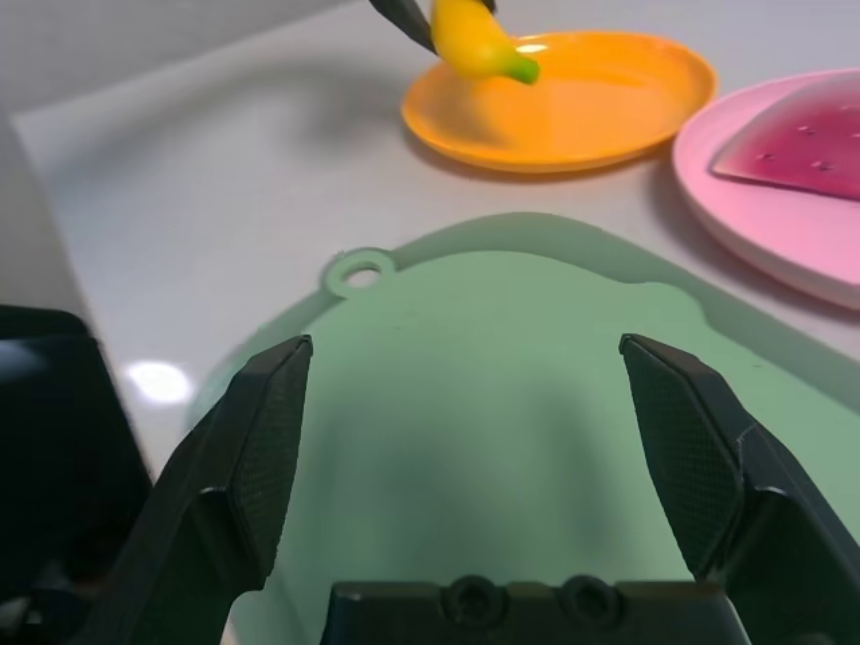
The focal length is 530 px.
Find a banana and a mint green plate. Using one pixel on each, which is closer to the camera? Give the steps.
Banana: pixel (470, 40), depth ≈ 27.8 cm
Mint green plate: pixel (470, 437), depth ≈ 19.0 cm
Comparison: 19.0 < 27.8
Closer: mint green plate
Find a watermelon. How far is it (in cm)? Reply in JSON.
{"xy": [801, 144], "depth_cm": 25.6}
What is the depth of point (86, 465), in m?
0.462
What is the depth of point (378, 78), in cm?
47.3
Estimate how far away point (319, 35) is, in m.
0.603
